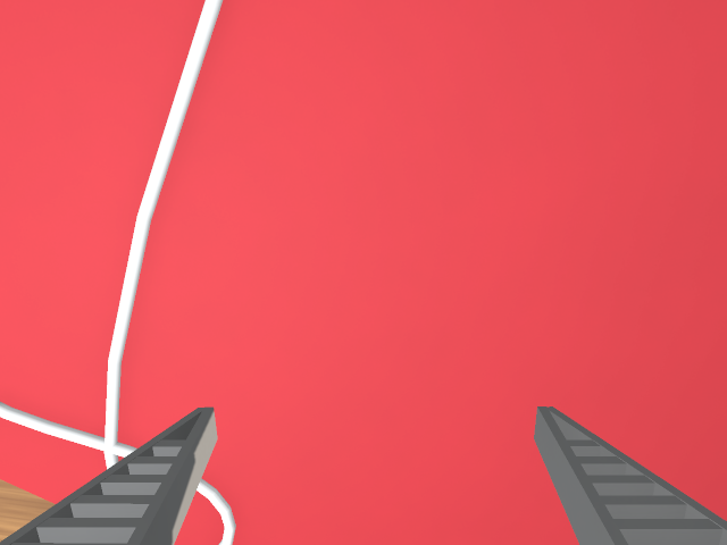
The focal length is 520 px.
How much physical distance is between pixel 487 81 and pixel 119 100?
0.131 meters

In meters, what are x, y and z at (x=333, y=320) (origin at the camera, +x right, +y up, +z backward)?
(-0.012, -0.020, -0.214)

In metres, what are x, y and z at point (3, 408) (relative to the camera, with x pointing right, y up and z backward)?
(-0.155, -0.058, -0.225)

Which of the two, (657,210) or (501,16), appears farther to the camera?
(657,210)

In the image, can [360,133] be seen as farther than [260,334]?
No

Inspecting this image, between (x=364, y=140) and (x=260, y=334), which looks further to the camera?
(x=260, y=334)

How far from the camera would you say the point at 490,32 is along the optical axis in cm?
17.9

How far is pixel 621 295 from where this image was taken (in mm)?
209

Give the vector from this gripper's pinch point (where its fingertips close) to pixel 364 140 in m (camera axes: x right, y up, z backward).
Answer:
(-0.002, 0.083, -0.070)

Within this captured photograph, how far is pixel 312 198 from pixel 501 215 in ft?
0.236

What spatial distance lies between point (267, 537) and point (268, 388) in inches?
3.19

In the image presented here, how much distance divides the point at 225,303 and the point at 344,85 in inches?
3.81

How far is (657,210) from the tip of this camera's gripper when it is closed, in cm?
14.5

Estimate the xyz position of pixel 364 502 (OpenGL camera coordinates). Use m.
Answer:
(0.000, -0.107, -0.243)

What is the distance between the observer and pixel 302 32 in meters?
0.180

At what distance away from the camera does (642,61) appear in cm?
18.1

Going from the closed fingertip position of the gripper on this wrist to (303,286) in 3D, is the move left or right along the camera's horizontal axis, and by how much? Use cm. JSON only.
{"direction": "left", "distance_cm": 2.6}

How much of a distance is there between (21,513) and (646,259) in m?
0.301

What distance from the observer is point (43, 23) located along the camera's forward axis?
0.592 ft

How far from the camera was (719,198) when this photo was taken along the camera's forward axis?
0.196 metres

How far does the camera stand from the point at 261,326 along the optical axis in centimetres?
21.5

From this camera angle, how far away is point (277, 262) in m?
0.207

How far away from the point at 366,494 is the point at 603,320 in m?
0.130

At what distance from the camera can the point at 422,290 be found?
209 millimetres
